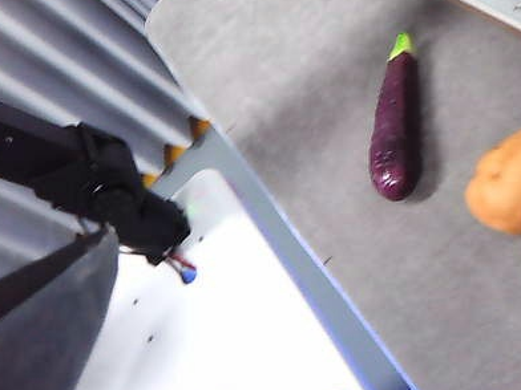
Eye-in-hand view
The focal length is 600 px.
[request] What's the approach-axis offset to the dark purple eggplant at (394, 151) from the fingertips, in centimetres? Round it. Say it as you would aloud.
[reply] Thirty-four centimetres
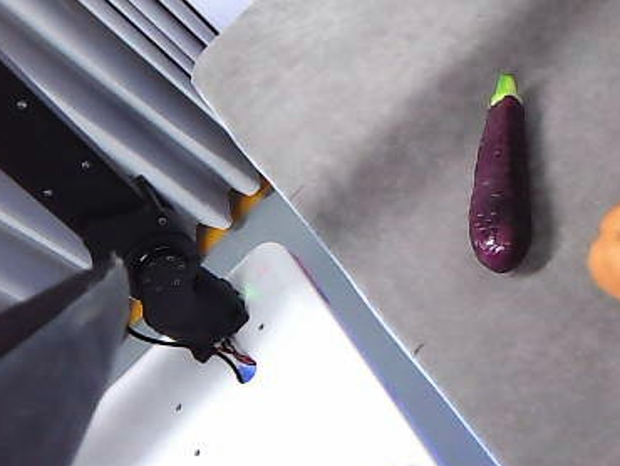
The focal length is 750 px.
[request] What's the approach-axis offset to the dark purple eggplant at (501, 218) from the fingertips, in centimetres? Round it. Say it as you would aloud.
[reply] Thirty-five centimetres
